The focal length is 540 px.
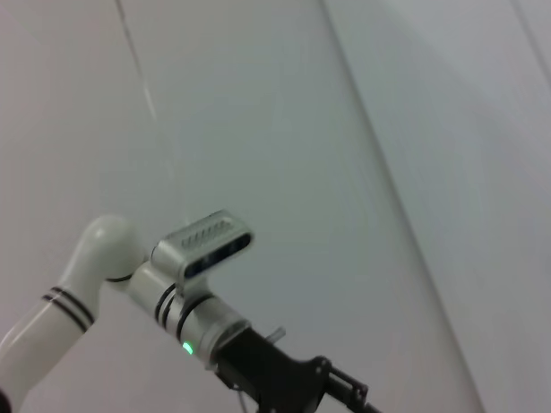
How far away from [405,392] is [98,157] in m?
0.698

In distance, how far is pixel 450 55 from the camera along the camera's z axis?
866 millimetres

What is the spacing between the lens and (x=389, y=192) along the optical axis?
1.097 m

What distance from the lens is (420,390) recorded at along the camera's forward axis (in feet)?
3.289

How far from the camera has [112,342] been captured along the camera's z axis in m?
0.902

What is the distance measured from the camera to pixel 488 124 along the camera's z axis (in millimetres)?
825

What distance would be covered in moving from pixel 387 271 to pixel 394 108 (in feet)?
1.020

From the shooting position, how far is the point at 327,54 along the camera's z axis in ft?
3.693

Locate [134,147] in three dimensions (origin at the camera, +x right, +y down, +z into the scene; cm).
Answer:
(-25.5, -10.7, 98.8)

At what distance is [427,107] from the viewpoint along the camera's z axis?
940 millimetres

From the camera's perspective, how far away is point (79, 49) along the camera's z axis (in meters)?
0.997

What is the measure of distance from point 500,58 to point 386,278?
0.454 meters

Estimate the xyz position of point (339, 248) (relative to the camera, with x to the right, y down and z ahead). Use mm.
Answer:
(123, 81, 1043)

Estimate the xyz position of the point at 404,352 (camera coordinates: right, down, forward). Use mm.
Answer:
(240, 272, 1017)

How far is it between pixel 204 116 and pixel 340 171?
11.34 inches

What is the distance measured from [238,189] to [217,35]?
1.020ft

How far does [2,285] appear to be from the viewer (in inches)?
34.62

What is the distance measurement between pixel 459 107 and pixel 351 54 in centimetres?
31.2
